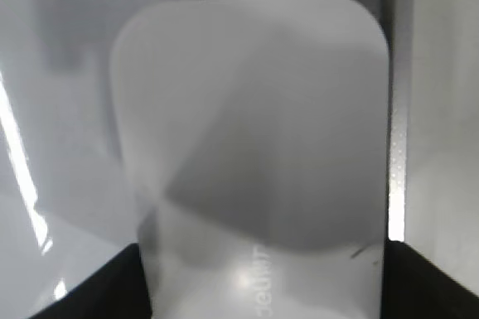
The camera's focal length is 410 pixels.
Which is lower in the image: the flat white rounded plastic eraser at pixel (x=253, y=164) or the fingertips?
the fingertips

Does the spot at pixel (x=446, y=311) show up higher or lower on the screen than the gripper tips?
lower

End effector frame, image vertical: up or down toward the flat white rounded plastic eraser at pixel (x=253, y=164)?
up

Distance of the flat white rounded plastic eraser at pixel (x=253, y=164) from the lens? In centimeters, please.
9.3

